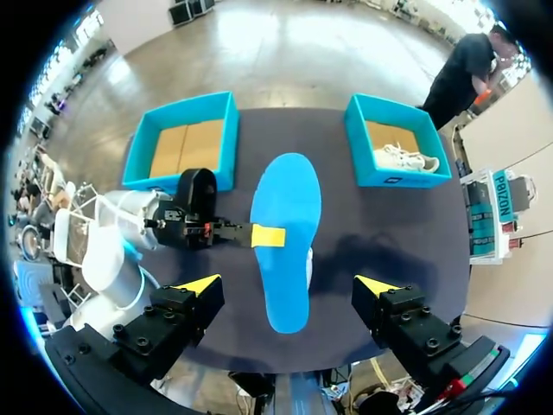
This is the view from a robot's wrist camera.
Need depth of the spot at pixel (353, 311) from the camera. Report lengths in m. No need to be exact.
0.50 m.

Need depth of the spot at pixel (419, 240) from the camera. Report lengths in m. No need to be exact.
0.55 m.

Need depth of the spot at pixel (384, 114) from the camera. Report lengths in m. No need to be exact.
0.58 m.

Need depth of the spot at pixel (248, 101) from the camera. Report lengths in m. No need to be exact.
1.56 m.

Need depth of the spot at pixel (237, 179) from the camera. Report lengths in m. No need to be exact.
0.56 m.

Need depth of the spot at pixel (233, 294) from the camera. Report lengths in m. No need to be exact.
0.50 m.

